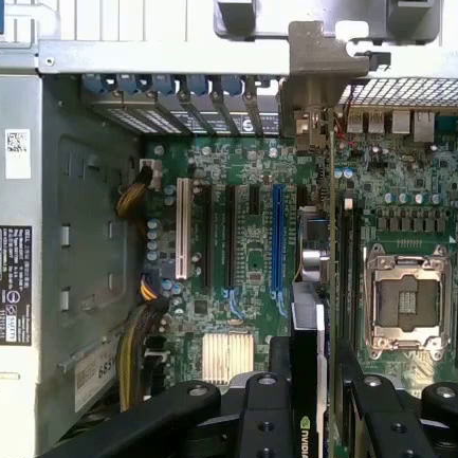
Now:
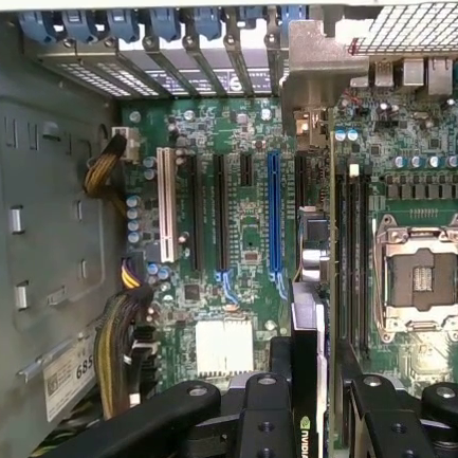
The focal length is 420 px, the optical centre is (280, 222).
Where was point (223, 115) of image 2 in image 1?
[236, 152]
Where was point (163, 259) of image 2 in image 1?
[177, 276]
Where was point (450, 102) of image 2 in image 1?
[433, 147]
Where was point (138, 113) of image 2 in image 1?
[161, 147]
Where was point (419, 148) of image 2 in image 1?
[406, 186]
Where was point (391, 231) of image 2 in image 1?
[380, 258]
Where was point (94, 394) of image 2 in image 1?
[111, 394]
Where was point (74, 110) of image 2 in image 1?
[111, 145]
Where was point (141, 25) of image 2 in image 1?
[177, 82]
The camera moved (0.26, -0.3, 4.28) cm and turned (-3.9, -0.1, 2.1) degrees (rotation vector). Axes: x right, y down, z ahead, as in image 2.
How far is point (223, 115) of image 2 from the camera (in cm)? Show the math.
In image 1: (236, 152)
Lens distortion: small
Without the rotation = (236, 152) rotated by (3.9, 0.1, -2.1) degrees = (233, 124)
Disparity in x = 233 - 223 = 10 px
Pixels from centre = 233 - 280 = -47 px
Depth = (focal length · move right - pixels from centre · move ahead) / disparity = (420 · 0.26 - (-47) · 4.28) / 10 = (109.2 - (-201.16)) / 10 = 310.36 / 10 = 31.0 cm
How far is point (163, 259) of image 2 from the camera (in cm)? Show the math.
In image 1: (177, 276)
Lens distortion: small
Without the rotation = (177, 276) rotated by (3.9, 0.1, -2.1) degrees = (180, 251)
Disparity in x = 180 - 163 = 17 px
Pixels from centre = 180 - 280 = -100 px
Depth = (focal length · move right - pixels from centre · move ahead) / disparity = (420 · 0.26 - (-100) · 4.28) / 17 = (109.2 - (-428)) / 17 = 537.2 / 17 = 31.6 cm
